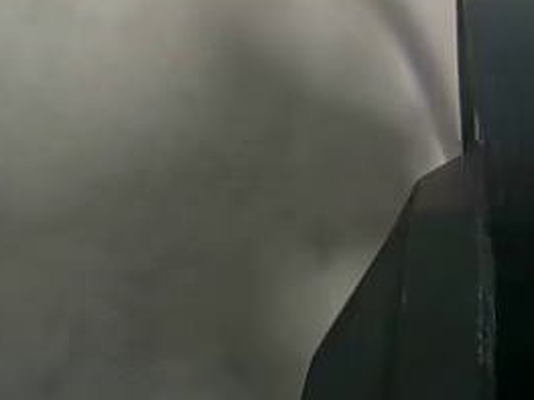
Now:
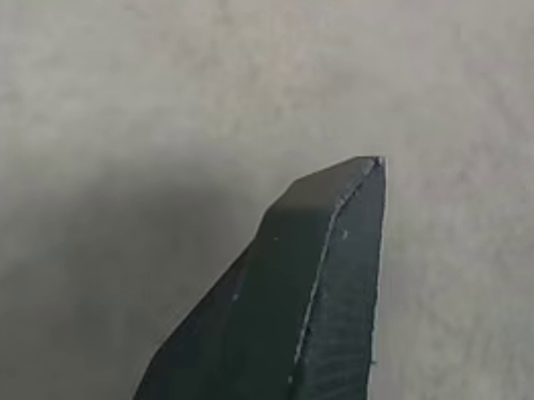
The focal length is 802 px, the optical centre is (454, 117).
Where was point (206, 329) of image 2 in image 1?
on the gripper
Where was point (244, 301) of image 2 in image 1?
on the gripper
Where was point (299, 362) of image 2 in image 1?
on the gripper
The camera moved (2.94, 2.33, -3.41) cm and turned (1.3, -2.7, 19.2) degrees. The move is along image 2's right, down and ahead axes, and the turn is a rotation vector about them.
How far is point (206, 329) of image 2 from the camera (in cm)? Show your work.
Same point in image 1: it moves with the camera, so can't triangulate
Estimated depth ≈ 7.1 cm
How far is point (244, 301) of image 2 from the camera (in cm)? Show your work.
Same point in image 1: it moves with the camera, so can't triangulate
Estimated depth ≈ 7.3 cm
